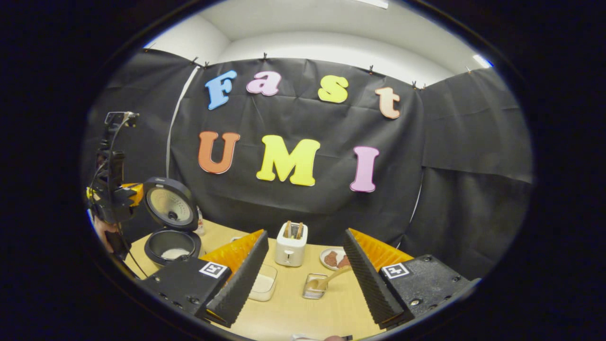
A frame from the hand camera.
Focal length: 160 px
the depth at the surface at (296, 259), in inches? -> 21.2in or so.
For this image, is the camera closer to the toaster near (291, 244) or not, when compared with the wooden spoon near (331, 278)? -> no
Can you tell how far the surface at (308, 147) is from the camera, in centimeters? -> That's 88.5cm.
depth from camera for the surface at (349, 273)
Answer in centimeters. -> Looks like 51.8cm.
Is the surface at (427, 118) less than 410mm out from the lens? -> no
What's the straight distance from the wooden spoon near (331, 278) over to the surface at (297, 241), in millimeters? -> ~227mm
